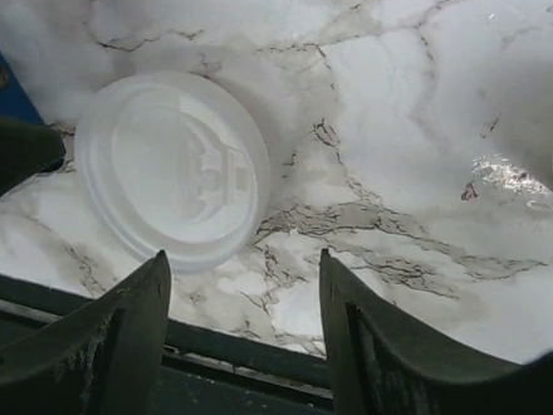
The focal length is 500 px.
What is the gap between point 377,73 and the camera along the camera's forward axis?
8.27 inches

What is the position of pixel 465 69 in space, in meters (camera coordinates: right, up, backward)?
(0.077, 0.056, -0.202)

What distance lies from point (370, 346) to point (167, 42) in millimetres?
184

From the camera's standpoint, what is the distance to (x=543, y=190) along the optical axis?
0.213m

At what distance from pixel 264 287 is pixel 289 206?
4.9 centimetres

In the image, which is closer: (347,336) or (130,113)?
(347,336)

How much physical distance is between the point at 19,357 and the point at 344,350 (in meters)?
0.061

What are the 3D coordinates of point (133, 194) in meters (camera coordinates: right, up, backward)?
(-0.075, 0.007, -0.259)

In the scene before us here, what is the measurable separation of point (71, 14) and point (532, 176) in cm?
22.2

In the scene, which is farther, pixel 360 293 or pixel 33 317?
pixel 33 317

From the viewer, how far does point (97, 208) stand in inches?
10.44

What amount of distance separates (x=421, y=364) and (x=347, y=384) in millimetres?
31

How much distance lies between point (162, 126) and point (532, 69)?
0.164 meters

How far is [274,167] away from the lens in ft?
0.774

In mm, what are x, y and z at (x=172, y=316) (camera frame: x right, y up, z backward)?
(-60, -63, -283)

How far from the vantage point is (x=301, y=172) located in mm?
234

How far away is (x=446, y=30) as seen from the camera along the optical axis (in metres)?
0.198

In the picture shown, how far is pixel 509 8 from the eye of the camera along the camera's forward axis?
19.1cm

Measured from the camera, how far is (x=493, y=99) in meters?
0.204

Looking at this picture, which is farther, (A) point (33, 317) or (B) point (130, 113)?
(A) point (33, 317)

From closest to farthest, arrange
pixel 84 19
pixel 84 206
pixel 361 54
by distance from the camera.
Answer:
pixel 361 54
pixel 84 19
pixel 84 206

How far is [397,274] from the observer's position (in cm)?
24.2

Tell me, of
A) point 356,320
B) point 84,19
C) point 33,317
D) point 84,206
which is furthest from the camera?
point 33,317
